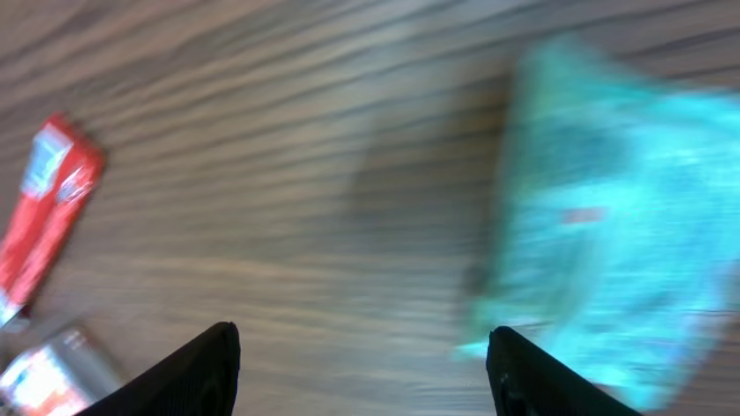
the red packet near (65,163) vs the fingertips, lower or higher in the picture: Higher
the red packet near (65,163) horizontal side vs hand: Left
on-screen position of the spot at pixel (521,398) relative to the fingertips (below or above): Below
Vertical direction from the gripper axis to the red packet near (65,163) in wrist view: Up
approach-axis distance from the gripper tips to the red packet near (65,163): 10.4 cm
